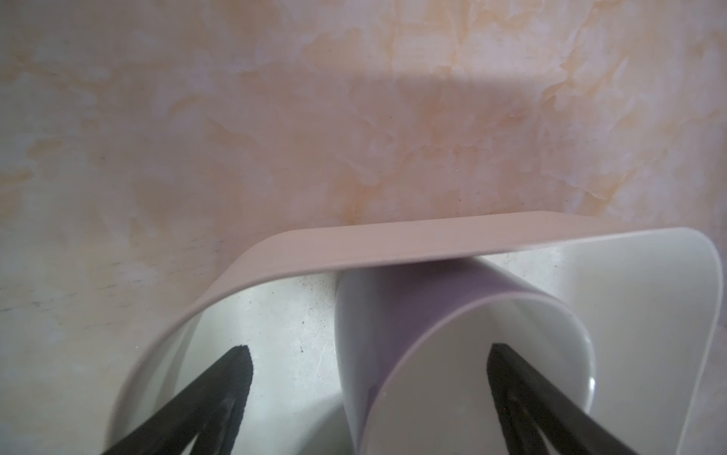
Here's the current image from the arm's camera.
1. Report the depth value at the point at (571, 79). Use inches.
7 in
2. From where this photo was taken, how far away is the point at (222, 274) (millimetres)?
128 mm
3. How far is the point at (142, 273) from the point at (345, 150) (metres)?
0.12 m
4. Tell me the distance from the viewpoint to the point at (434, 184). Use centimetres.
16 cm
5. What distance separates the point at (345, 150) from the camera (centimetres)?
14 cm
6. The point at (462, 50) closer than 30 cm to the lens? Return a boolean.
True
